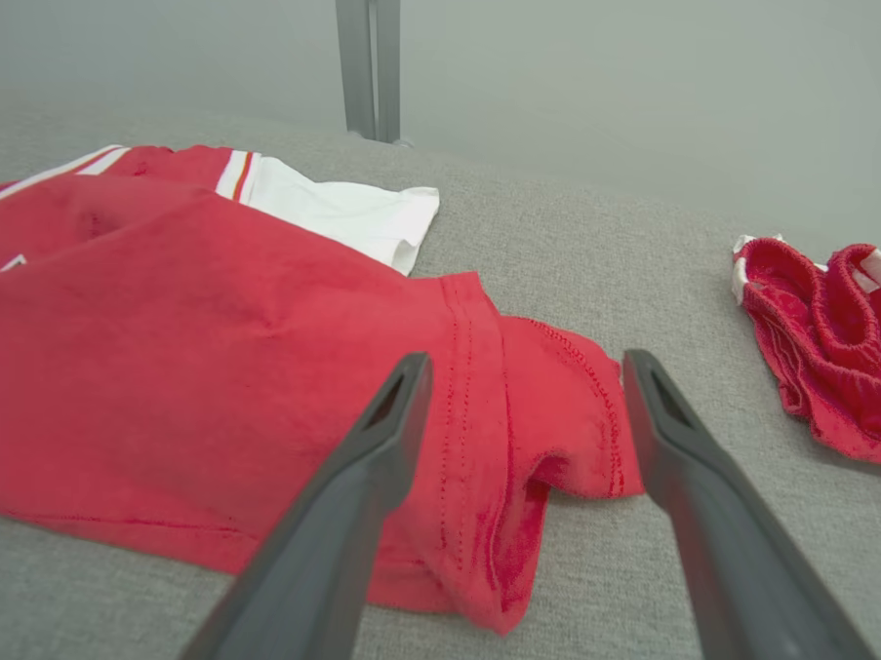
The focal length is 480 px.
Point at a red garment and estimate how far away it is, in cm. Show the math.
Position in the image: (133, 377)
Opposite edges: (208, 566), (292, 225)
Span in pixels = sqrt((292 - 208)**2 + (566 - 225)**2) = 351 px
Physical span ~ 11.3 cm
Depth = focal length * physical span / span in pixels = 480 * 11.3 / 351 = 15.5 cm
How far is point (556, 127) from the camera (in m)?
0.654
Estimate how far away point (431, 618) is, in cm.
14.6
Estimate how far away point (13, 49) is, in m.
0.663
